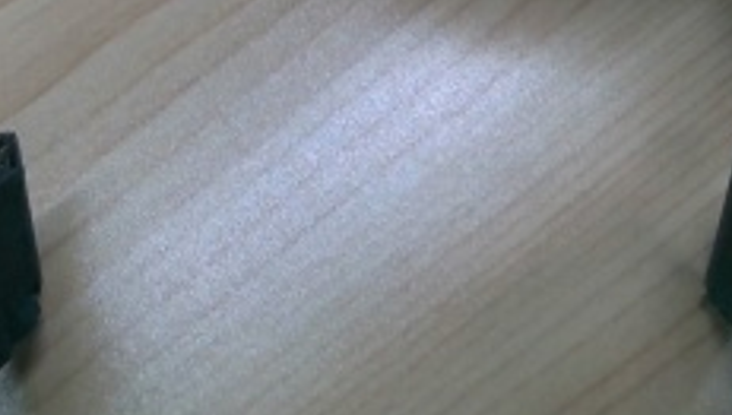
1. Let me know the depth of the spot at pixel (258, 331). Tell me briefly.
Estimated at 92 mm.
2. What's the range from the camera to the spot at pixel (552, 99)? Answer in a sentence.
It's 106 mm away.
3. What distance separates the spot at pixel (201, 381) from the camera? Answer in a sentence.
Its depth is about 90 mm.
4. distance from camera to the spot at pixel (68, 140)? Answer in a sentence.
The spot at pixel (68, 140) sits about 99 mm away.
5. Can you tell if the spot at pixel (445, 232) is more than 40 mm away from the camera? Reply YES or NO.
YES
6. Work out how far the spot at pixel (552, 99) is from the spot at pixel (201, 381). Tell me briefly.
Somewhere around 66 mm.
